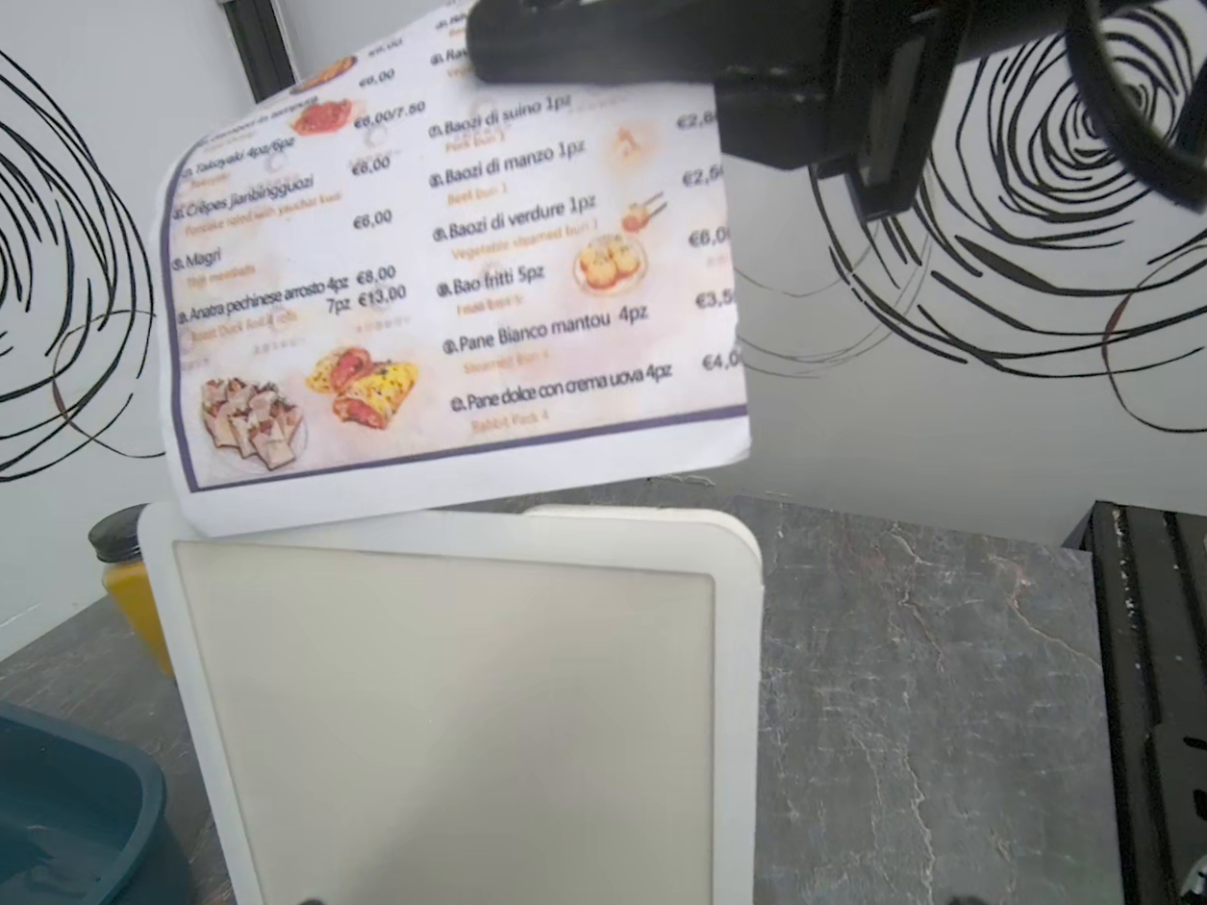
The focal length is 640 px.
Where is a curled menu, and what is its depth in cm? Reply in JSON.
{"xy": [457, 263], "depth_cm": 14.2}
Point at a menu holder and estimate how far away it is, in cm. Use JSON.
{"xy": [457, 764], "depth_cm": 16.8}
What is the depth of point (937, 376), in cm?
48.5
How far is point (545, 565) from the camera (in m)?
0.146
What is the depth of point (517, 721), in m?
0.160
